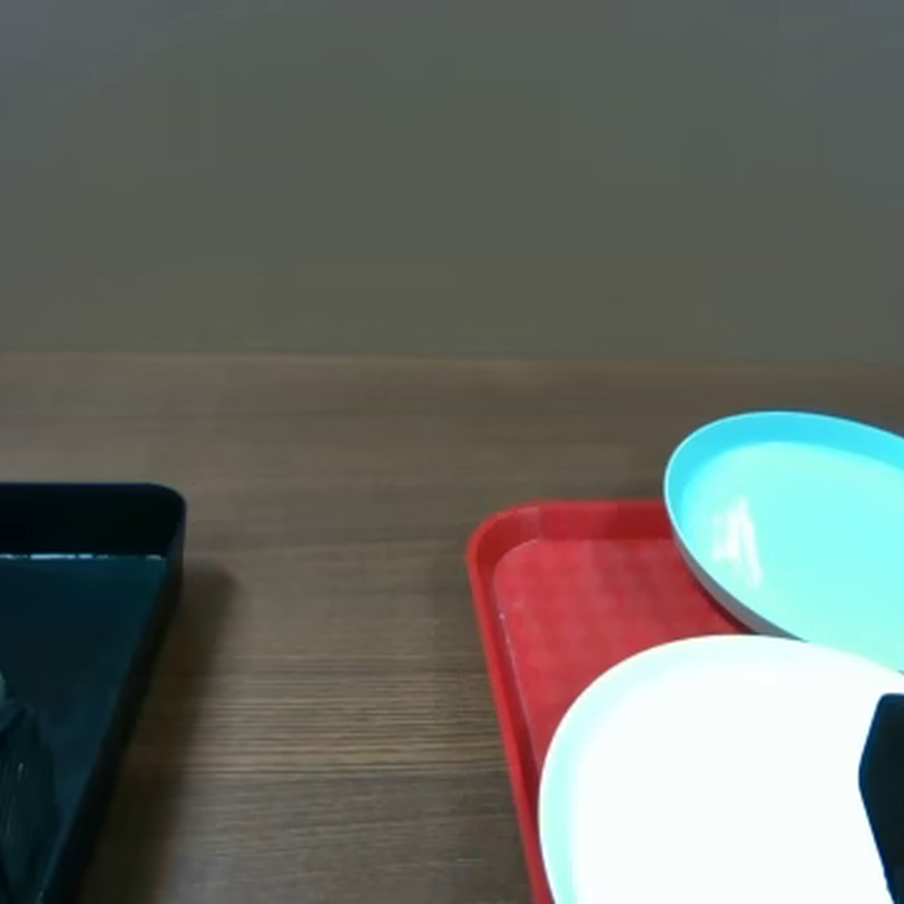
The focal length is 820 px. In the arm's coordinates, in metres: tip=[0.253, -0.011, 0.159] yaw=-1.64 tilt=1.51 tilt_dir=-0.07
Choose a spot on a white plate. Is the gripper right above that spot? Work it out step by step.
White plate: at (699, 777)
Going straight down, the gripper lands: below the image
Gap right in the image ≈ 0.097 m
Gap up in the image ≈ 0.133 m
Image right, in the arm's axes = (cos(yaw), sin(yaw)) = (cos(-1.64), sin(-1.64)) = (-0.069, -0.998)
Image up, in the arm's axes = (-sin(yaw), cos(yaw)) = (0.998, -0.069)
Move = gap right × image right + gap up × image up = 0.097 × (-0.069, -0.998) + 0.133 × (0.998, -0.069) = (0.126, -0.106) m
Goal = tip + move = (0.253, -0.011) + (0.126, -0.106) = (0.379, -0.117) m
Length of the move = √(0.126² + (-0.106)²) = 0.165 m
Lined up (within 0.02 m)? 0.165 ≥ 0.02, so no
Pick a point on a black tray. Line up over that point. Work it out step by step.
Black tray: at (18, 568)
Going straight down, the gripper lands: below the image
Gap right in the image ≈ -0.195 m
Gap up in the image ≈ 0.232 m
Image right, in the arm's axes = (cos(yaw), sin(yaw)) = (cos(-1.64), sin(-1.64)) = (-0.069, -0.998)
Image up, in the arm's axes = (-sin(yaw), cos(yaw)) = (0.998, -0.069)
Move = gap right × image right + gap up × image up = -0.195 × (-0.069, -0.998) + 0.232 × (0.998, -0.069) = (0.245, 0.179) m
Goal = tip + move = (0.253, -0.011) + (0.245, 0.179) = (0.498, 0.168) m
Length of the move = √(0.245² + 0.179²) = 0.303 m
Already lined up (within 0.02 m)? 0.303 ≥ 0.02, so no
